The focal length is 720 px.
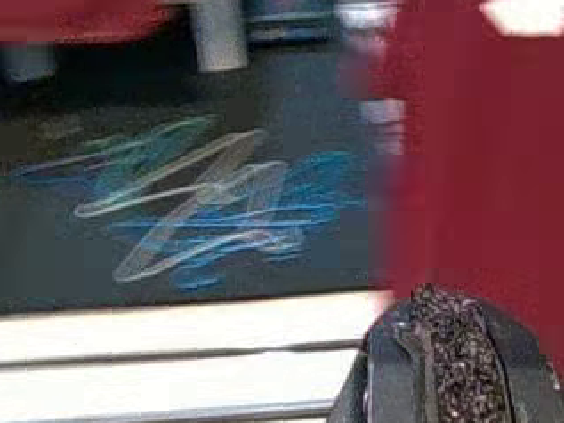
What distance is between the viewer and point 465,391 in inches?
2.99

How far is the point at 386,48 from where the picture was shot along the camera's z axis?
562mm

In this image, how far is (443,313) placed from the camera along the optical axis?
8.6cm

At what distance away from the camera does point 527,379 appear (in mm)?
77

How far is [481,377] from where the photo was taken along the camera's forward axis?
7.7 cm
